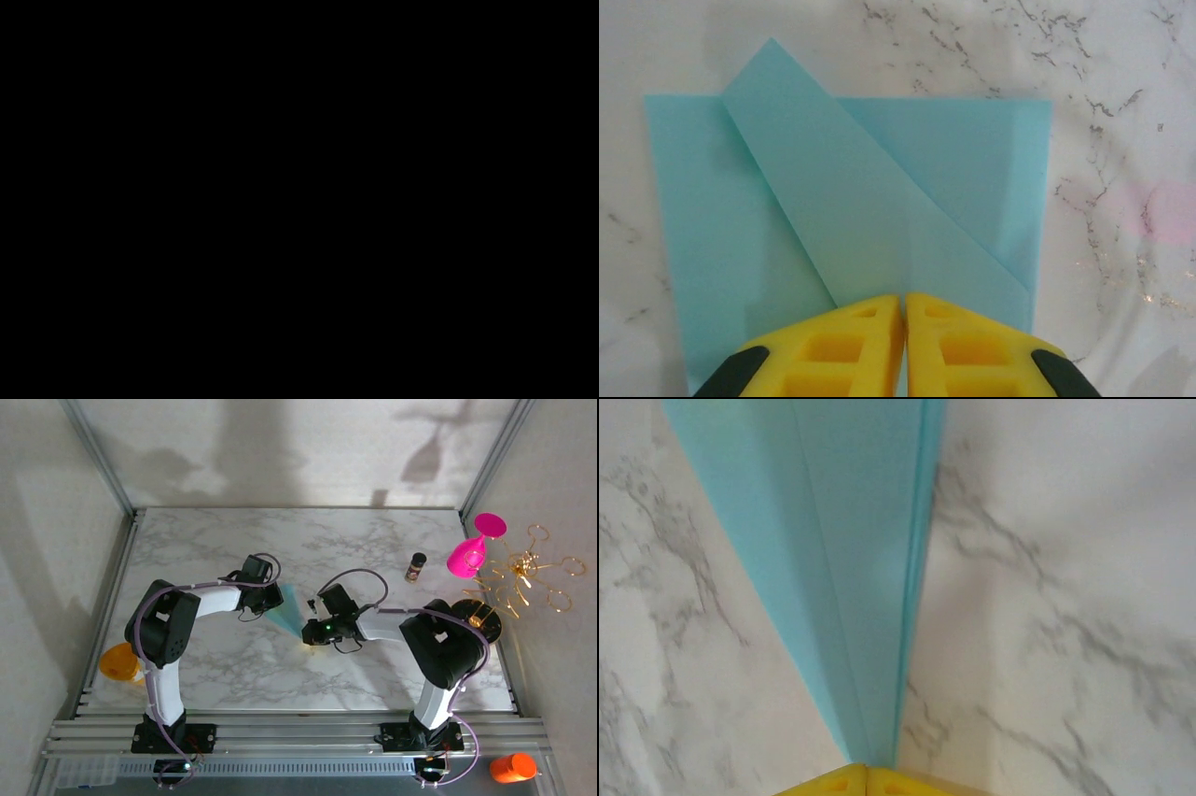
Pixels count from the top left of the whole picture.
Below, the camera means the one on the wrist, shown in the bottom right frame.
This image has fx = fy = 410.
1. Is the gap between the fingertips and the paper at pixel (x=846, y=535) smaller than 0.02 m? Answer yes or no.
no
